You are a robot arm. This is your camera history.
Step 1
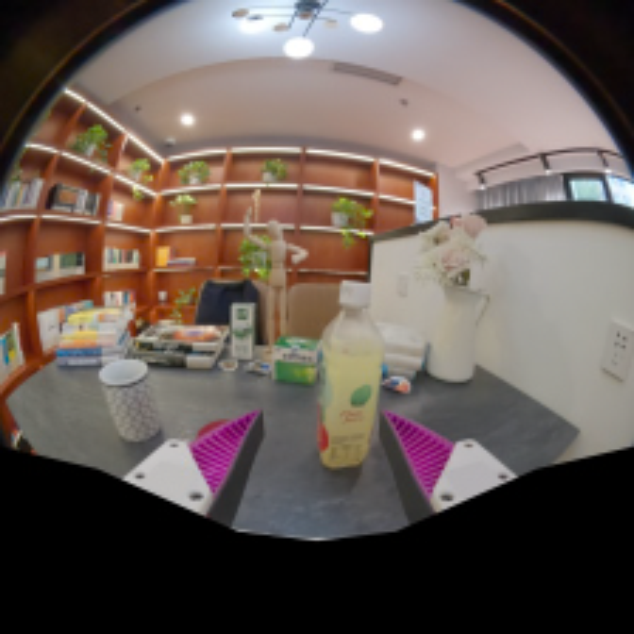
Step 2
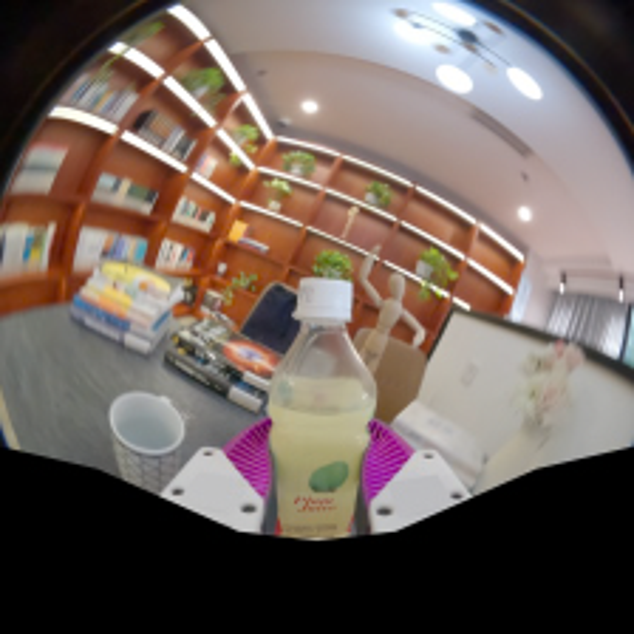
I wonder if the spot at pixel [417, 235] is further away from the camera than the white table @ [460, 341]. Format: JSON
{"estimate": true}
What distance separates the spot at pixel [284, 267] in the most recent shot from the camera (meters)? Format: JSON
{"estimate_m": 2.41}
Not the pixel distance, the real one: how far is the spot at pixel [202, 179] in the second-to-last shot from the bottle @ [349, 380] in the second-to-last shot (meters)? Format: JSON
{"estimate_m": 2.64}
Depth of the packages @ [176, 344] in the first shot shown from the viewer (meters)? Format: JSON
{"estimate_m": 0.52}
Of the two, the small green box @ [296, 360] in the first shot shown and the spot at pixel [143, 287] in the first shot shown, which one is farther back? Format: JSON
{"estimate": "spot at pixel [143, 287] in the first shot shown"}
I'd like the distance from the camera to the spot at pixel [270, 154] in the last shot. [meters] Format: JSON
{"estimate_m": 2.22}
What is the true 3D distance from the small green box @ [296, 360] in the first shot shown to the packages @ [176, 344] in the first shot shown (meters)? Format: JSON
{"estimate_m": 0.30}
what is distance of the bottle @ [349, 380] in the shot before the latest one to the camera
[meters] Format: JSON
{"estimate_m": 0.23}
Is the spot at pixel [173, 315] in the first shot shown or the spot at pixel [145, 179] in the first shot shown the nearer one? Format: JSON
{"estimate": "spot at pixel [145, 179] in the first shot shown"}
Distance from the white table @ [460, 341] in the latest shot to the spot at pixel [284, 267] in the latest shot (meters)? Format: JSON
{"estimate_m": 1.79}
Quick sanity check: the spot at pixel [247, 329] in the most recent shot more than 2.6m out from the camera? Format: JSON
{"estimate": false}
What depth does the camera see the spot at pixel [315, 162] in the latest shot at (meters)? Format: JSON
{"estimate_m": 2.25}
